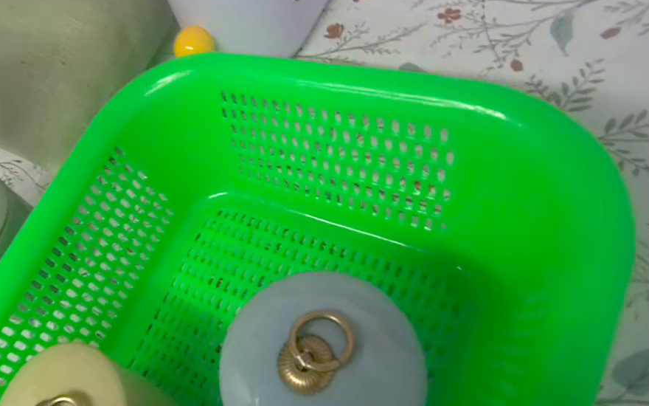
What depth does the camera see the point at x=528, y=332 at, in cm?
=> about 22.1 cm
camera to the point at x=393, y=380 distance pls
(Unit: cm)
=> about 19.5 cm
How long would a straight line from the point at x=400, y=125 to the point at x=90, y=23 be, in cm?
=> about 25.4 cm
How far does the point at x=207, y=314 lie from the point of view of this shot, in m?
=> about 0.318 m
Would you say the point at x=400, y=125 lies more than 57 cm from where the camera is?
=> no
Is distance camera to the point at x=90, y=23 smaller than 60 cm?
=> yes
